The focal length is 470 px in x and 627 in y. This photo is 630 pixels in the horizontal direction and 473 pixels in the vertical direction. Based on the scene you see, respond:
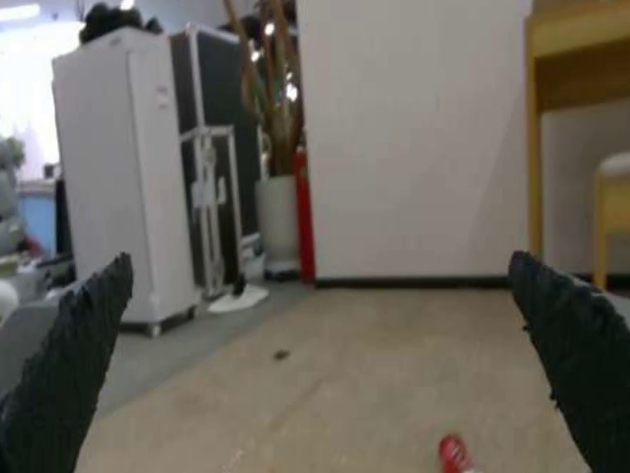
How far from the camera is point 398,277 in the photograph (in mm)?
2347

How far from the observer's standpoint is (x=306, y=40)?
2.44 m

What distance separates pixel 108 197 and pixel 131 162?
0.651 ft

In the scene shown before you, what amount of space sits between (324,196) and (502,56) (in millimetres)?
958

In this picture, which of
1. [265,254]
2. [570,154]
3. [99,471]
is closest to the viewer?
[99,471]

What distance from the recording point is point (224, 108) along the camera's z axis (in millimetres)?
3438

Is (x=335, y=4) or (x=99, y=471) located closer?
(x=99, y=471)

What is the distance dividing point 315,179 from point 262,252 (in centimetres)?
67.4

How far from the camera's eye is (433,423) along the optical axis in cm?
112.2

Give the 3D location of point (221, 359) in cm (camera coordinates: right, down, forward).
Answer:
(-35.0, 34.5, 169.2)

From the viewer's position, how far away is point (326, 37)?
93.85 inches

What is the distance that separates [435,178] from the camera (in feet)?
7.27

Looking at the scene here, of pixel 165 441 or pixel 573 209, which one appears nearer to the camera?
pixel 165 441

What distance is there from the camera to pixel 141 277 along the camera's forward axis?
2.06 metres

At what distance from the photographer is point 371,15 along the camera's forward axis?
2.27m

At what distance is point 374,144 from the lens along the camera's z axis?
7.649 feet

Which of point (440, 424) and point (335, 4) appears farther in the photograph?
point (335, 4)

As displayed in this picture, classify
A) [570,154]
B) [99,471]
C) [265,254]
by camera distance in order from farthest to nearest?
[265,254], [570,154], [99,471]

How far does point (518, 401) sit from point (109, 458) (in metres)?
1.04

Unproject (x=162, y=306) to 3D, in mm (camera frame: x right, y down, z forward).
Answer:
(-711, 243, 2101)

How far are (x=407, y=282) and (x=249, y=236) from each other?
46.35 inches

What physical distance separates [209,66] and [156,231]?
152.3cm

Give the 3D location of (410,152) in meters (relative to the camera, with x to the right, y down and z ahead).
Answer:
(0.448, -0.299, 2.255)
